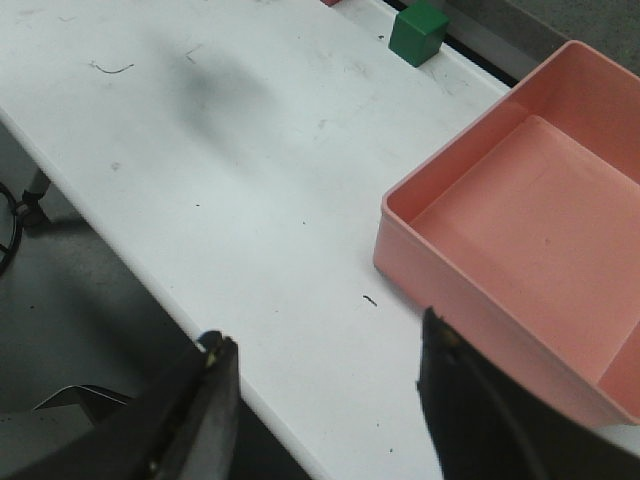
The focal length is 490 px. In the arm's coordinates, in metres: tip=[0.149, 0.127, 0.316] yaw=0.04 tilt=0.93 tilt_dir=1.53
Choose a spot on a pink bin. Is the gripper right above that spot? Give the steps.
Pink bin: at (510, 232)
Spot straight below the gripper: below the image
Gap right in the image ≈ 0.223 m
Gap up in the image ≈ 0.230 m
Image right, in the arm's axes = (cos(yaw), sin(yaw)) = (cos(0.04), sin(0.04)) = (0.999, 0.040)
Image up, in the arm's axes = (-sin(yaw), cos(yaw)) = (-0.040, 0.999)
Move = gap right × image right + gap up × image up = 0.223 × (0.999, 0.040) + 0.230 × (-0.040, 0.999) = (0.214, 0.239) m
New position = tip + move = (0.149, 0.127) + (0.214, 0.239) = (0.363, 0.366) m
Length of the move = √(0.214² + 0.239²) = 0.321 m
Lined up (within 0.02 m)? 0.321 ≥ 0.02, so no
